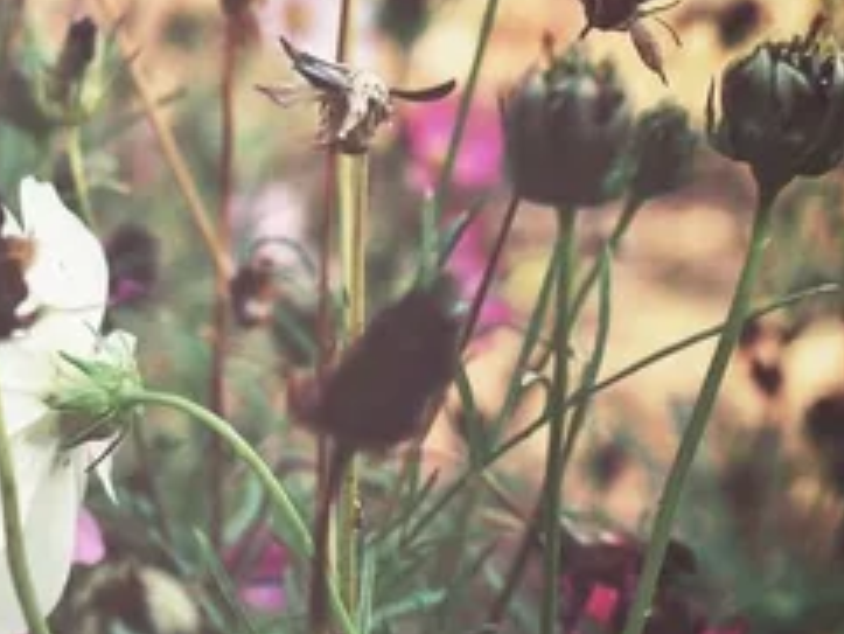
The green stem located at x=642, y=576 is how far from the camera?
about 38.5 cm

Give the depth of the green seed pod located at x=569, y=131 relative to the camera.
about 39.2 cm

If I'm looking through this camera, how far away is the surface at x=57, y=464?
about 40.3 cm

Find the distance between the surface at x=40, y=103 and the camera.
about 49.4 cm

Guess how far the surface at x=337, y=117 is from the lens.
about 40.2 cm

